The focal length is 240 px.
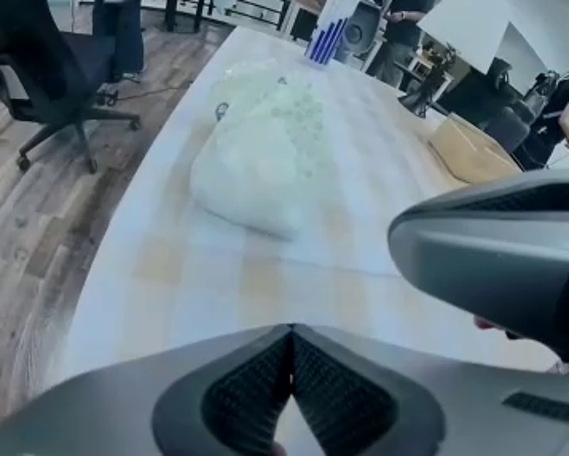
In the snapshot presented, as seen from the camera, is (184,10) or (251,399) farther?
(184,10)

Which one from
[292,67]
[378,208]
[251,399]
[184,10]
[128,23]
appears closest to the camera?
[251,399]

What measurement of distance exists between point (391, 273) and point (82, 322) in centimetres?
22.5

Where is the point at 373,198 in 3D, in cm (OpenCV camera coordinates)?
(10.0, -3.2, 25.7)

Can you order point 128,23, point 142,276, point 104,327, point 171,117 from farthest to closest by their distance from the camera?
point 128,23, point 171,117, point 142,276, point 104,327

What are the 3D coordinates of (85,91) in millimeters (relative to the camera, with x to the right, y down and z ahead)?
(-724, -476, 639)

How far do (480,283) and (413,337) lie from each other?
13.7cm

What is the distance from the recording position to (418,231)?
3.01 inches

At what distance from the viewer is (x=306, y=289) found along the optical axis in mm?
165

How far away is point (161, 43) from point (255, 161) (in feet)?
8.24

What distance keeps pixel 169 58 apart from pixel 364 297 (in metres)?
2.25

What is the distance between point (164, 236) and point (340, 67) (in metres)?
0.64

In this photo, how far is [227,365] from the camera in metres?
0.07

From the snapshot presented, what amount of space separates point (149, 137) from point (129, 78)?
66.8 cm

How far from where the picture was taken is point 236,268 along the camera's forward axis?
6.15 inches

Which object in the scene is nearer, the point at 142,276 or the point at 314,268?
the point at 142,276

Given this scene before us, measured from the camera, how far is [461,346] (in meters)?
0.18

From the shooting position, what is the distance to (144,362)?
72 millimetres

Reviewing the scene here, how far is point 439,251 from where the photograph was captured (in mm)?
69

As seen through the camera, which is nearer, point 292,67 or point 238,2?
point 292,67

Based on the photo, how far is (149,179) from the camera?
168 mm

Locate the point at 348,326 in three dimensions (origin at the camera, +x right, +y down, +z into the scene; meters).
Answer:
(0.044, 0.069, 0.159)

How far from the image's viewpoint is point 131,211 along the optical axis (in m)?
0.15
